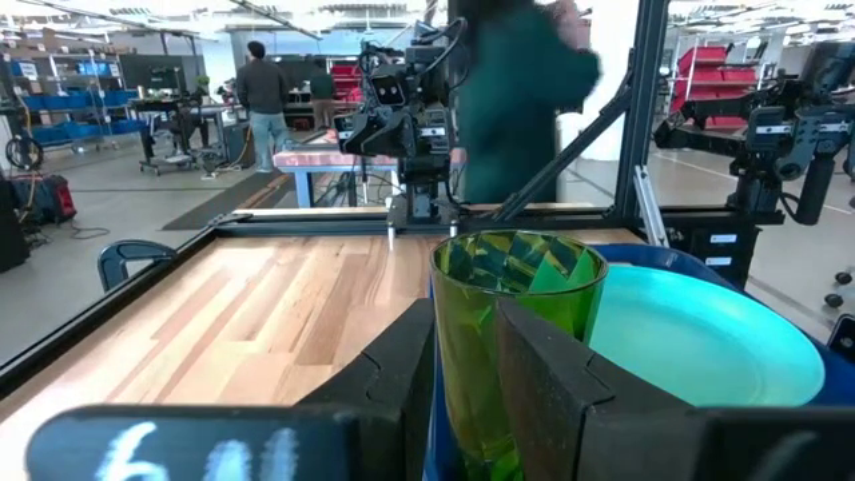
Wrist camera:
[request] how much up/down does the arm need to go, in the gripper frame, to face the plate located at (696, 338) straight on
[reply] Down: 17.7cm.
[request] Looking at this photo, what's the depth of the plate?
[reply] Approx. 42.4cm.
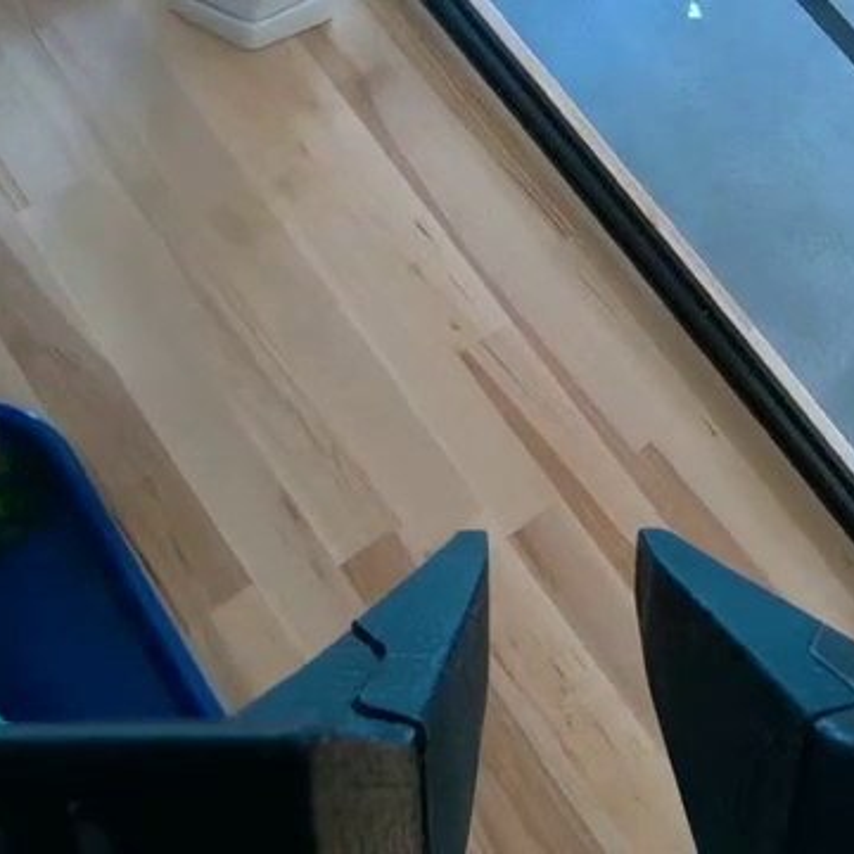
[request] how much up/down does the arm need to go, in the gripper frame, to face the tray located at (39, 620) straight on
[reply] Down: 18.8cm.
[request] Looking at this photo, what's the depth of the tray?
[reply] Approx. 41.8cm.
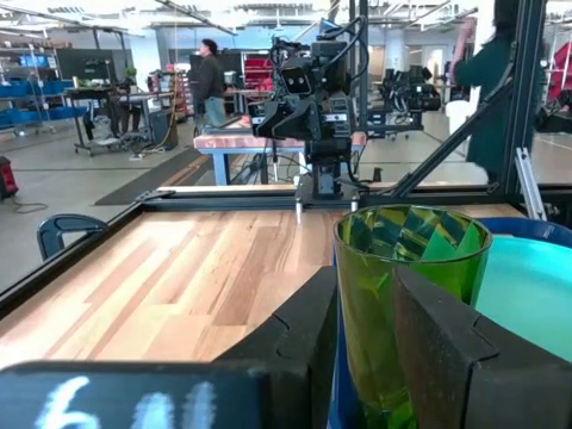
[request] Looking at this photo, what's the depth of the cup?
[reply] Approx. 25.0cm.
